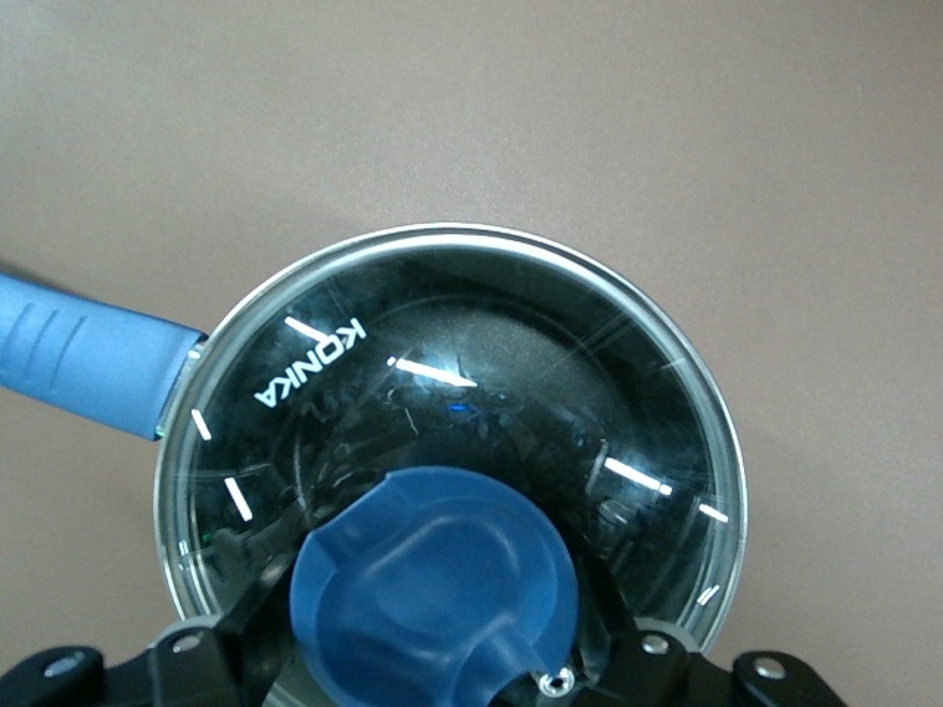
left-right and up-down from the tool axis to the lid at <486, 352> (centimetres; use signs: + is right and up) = [+1.4, +6.3]
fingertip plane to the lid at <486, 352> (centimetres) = 1.3
